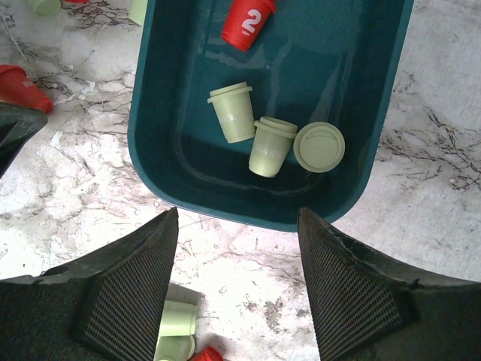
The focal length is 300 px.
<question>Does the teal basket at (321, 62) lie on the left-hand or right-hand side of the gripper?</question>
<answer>Right.</answer>
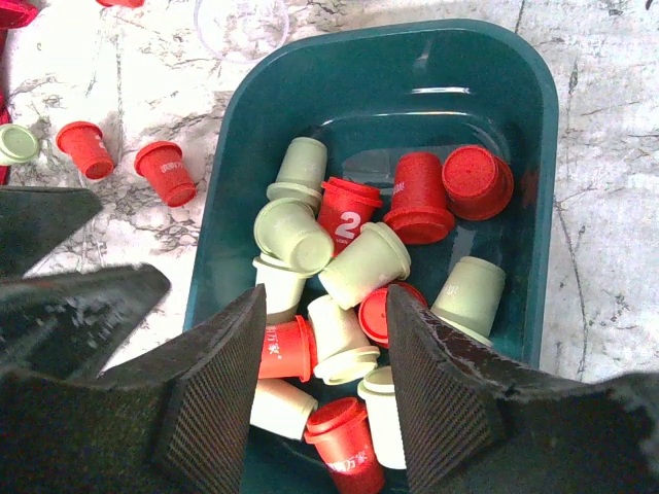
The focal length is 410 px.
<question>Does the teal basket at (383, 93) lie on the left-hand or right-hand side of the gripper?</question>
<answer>Right.</answer>
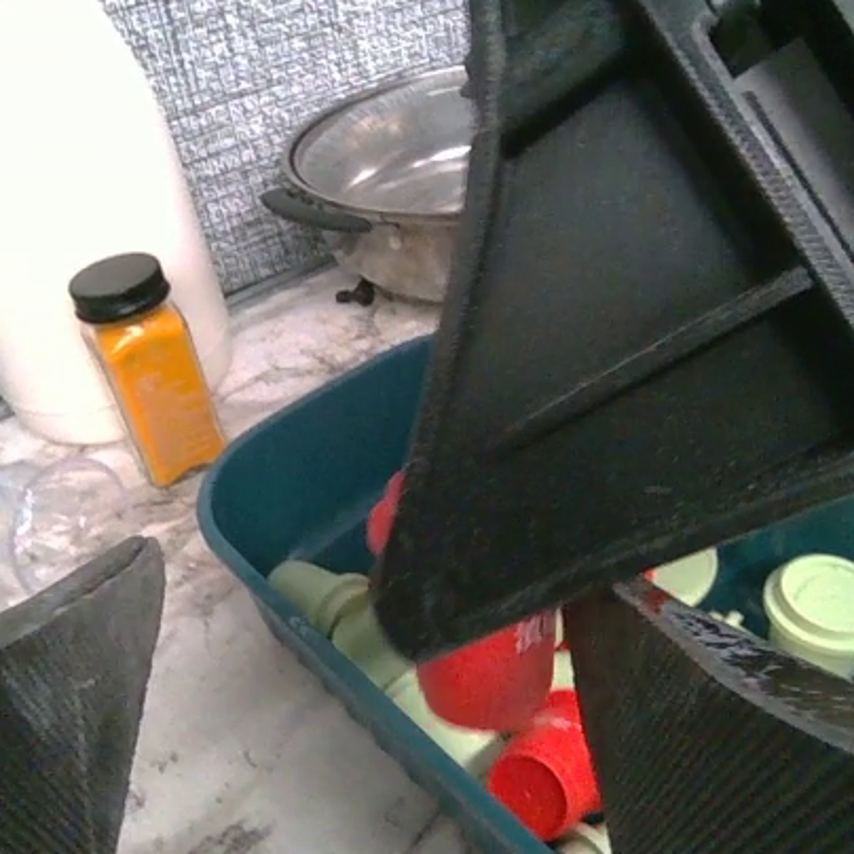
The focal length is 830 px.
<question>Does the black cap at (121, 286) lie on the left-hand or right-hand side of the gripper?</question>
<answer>Left.</answer>
